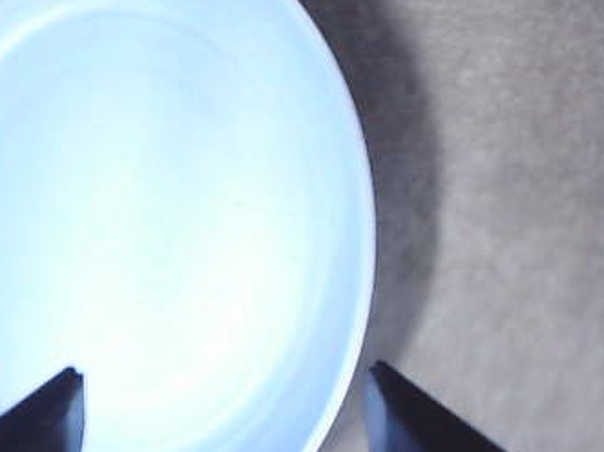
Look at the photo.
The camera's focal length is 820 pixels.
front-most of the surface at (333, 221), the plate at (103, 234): the surface at (333, 221)
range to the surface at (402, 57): 223 mm
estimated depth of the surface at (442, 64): 219 mm
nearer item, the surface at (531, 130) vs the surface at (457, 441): the surface at (457, 441)
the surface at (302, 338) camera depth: 232 mm
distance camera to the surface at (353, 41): 228 mm
